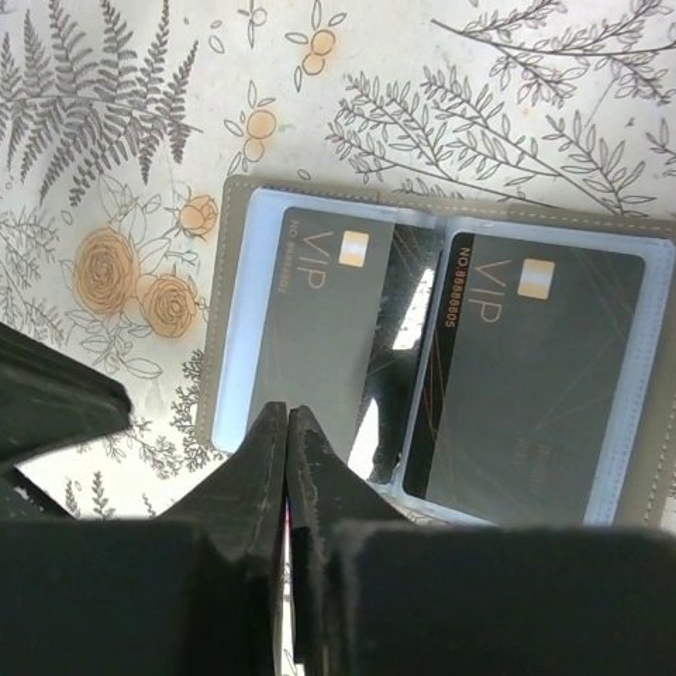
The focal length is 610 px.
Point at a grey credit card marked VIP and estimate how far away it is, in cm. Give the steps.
Position in the image: (333, 247)
Endpoints: (265, 321), (372, 341)
Size in the image = √((372 − 265)² + (341 − 321)²) = 109 px
Real size ≈ 3.7 cm
Distance = focal length × real size ÷ size in the image = 610 × 3.7 ÷ 109 = 20.7 cm
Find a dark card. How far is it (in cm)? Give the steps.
Position in the image: (537, 299)
Endpoints: (429, 360), (612, 400)
Size in the image = √((612 − 429)² + (400 − 360)²) = 187 px
Real size ≈ 5.3 cm
Distance = focal length × real size ÷ size in the image = 610 × 5.3 ÷ 187 = 17.3 cm
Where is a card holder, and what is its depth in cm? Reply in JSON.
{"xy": [661, 428], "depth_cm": 16.9}
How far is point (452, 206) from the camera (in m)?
0.200
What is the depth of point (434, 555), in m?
0.032
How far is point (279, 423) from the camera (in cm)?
12.9
